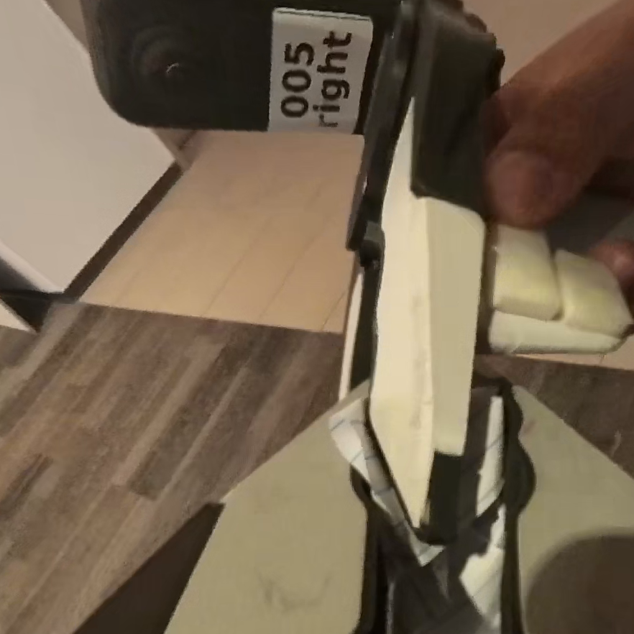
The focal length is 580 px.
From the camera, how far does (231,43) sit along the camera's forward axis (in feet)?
0.634

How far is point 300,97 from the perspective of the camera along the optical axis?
0.208 m

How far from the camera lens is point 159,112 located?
0.204m

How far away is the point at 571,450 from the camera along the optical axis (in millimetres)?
96

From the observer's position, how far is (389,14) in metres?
0.195

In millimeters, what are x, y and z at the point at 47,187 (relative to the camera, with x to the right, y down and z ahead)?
(-1058, -464, 2927)

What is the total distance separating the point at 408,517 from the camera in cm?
9.5

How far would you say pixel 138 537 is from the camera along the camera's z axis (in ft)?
5.738

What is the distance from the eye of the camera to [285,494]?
0.096m

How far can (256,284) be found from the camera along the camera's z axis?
90.90 inches
